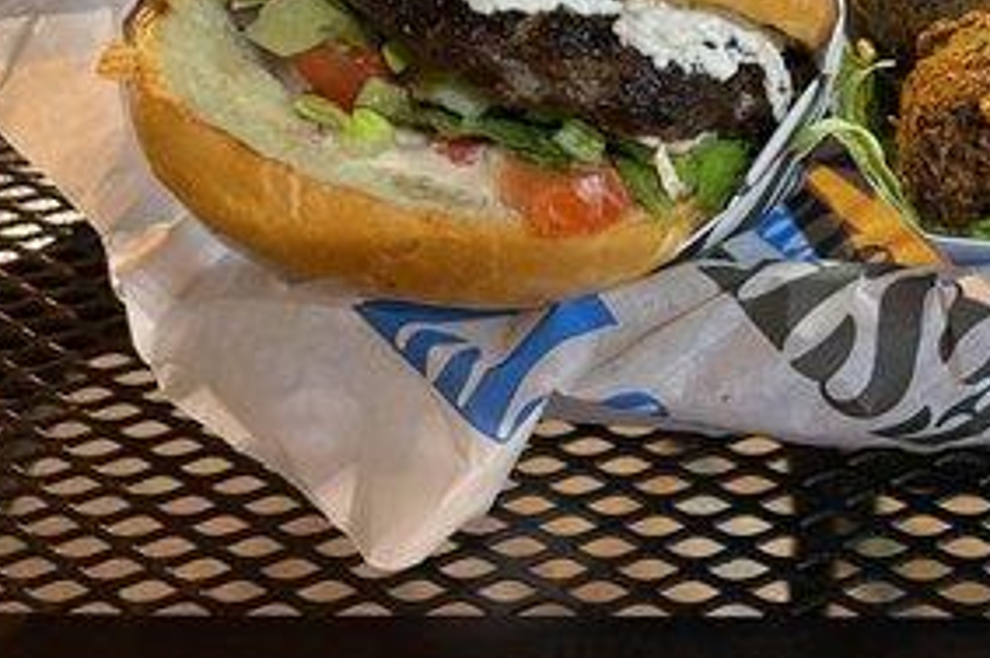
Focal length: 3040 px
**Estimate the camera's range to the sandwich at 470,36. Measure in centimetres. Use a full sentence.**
The distance between the lens and the sandwich at 470,36 is 50.2 cm.

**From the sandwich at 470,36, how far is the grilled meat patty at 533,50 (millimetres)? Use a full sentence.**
A string stretched from the sandwich at 470,36 to the grilled meat patty at 533,50 would measure 11 mm.

